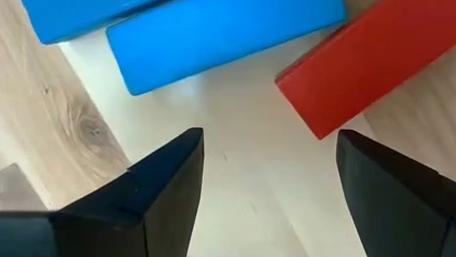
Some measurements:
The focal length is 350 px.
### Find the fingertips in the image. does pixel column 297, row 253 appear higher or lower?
Lower.

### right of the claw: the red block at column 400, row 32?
Yes.

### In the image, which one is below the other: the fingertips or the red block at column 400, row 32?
The fingertips.

